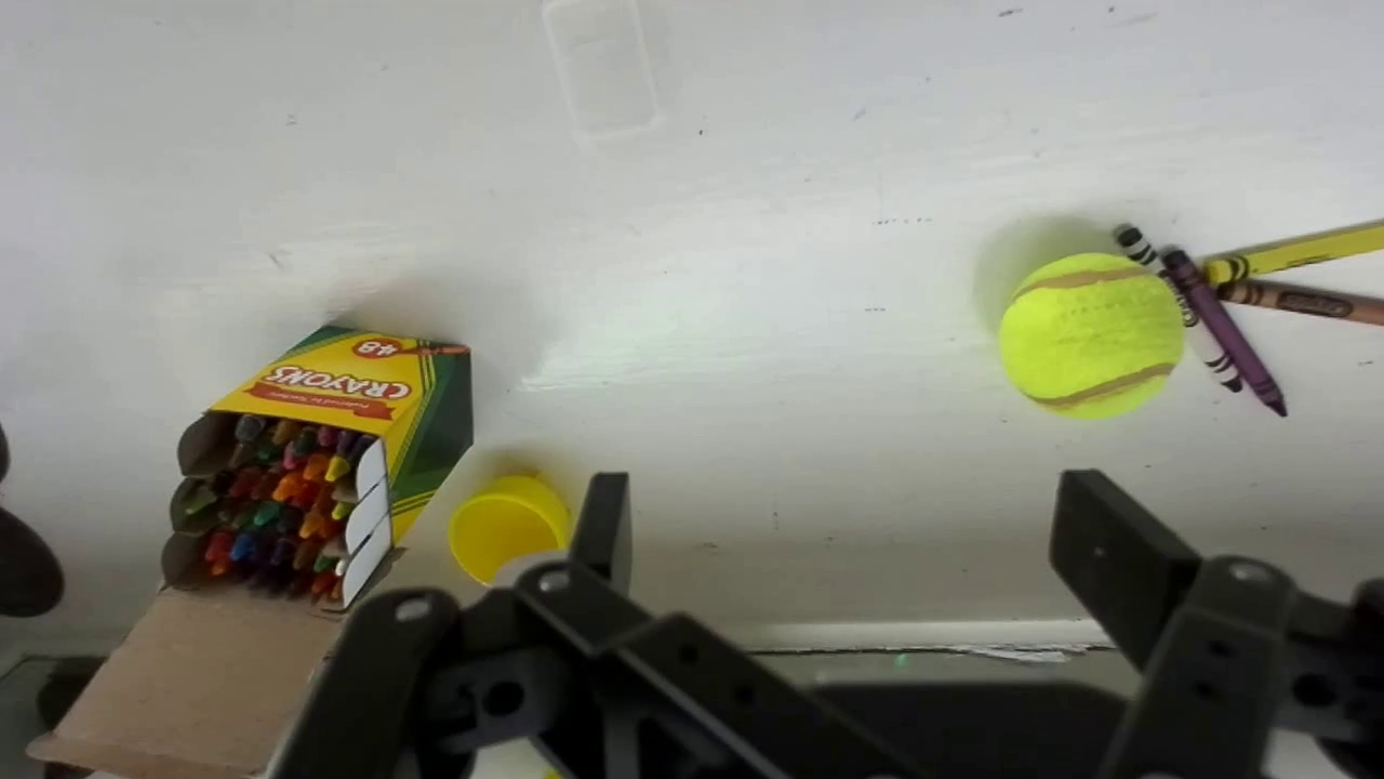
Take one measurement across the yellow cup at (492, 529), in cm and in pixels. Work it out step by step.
Real size ~ 6.1 cm
Opposite edges: (450, 548), (563, 499)
Apparent size = sqrt((563 - 450)**2 + (548 - 499)**2) = 123 px
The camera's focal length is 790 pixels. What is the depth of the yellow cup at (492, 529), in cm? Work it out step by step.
Distance from the camera = focal length * real size / apparent size = 790 * 6.1 / 123 = 39.2 cm
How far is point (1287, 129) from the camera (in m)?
0.285
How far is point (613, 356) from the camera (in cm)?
37.3
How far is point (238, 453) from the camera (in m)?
0.303
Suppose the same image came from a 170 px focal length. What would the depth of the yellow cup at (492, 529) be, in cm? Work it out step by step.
Distance from the camera = focal length * real size / apparent size = 170 * 6.1 / 123 = 8.4 cm
